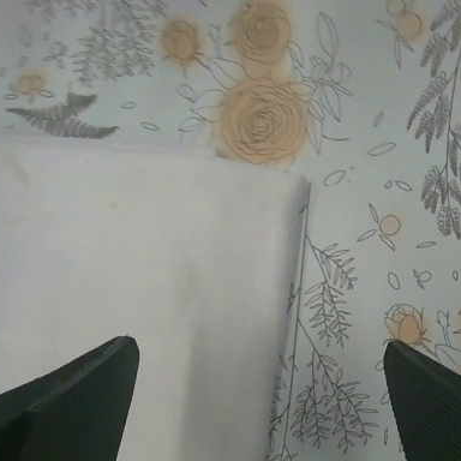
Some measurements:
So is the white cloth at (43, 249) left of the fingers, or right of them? Left, no doubt.
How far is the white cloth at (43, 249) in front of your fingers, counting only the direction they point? Around 7.8 centimetres to go.
